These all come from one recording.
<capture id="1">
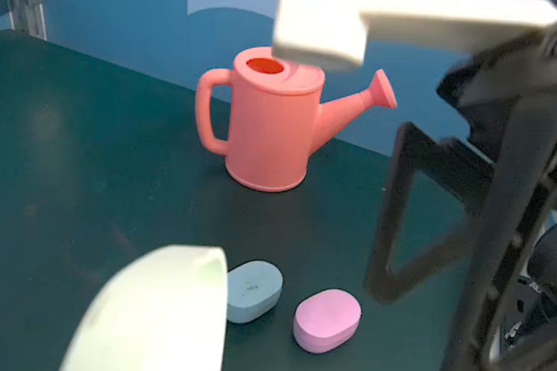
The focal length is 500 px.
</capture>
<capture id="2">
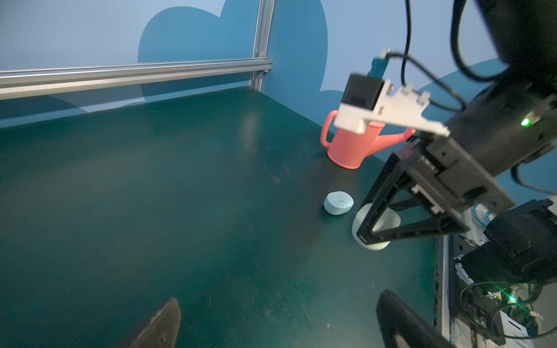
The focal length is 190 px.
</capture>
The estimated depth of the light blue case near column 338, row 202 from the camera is 36.2 centimeters.
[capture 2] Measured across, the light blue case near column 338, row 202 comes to 5.8 centimeters.
